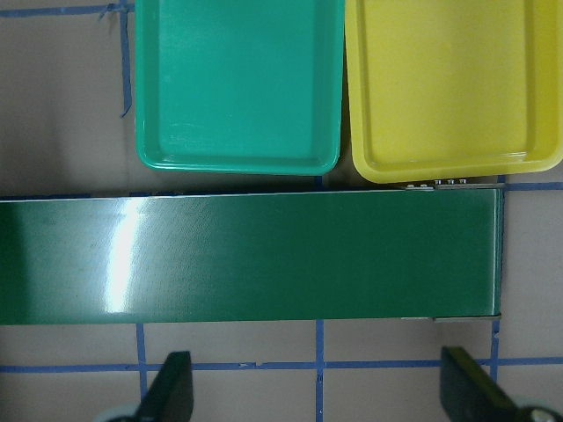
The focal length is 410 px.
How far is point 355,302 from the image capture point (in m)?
0.478

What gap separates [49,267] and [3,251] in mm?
57

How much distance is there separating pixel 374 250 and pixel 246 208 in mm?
154

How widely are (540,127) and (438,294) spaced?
248 mm

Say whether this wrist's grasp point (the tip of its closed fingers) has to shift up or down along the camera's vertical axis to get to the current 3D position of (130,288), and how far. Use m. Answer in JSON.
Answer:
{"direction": "down", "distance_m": 0.034}

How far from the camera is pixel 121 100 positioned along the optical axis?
526 millimetres

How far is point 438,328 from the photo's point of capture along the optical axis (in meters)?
0.552

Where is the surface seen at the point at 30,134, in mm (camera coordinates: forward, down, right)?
(534, -100, -331)

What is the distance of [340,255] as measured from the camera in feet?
1.551

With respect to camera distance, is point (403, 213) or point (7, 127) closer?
point (403, 213)

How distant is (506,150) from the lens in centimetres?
52.2

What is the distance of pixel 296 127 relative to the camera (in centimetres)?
52.3

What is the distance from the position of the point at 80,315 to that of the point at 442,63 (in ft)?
1.768

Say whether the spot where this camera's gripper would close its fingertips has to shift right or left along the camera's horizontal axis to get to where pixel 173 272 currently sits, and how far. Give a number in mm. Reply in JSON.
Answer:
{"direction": "left", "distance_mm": 140}

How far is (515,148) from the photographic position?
1.709 feet

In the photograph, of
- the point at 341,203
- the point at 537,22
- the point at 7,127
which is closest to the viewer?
the point at 341,203

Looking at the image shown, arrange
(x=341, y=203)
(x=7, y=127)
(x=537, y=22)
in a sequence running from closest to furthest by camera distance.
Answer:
1. (x=341, y=203)
2. (x=537, y=22)
3. (x=7, y=127)

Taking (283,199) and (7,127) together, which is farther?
(7,127)

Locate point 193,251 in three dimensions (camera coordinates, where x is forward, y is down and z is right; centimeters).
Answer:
(47.7, 4.7, -10.5)

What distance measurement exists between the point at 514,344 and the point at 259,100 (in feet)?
1.549

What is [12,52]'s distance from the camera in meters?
0.522

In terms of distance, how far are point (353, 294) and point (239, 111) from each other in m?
0.267

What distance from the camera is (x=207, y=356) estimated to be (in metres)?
0.564

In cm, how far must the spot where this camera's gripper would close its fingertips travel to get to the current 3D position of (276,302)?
32.4

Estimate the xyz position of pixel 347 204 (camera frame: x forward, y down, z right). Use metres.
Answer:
(0.466, -0.008, 0.072)

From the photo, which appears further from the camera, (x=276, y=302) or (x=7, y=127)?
(x=7, y=127)

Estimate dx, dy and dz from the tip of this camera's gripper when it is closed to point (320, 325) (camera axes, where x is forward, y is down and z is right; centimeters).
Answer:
(39.5, 9.8, 3.9)
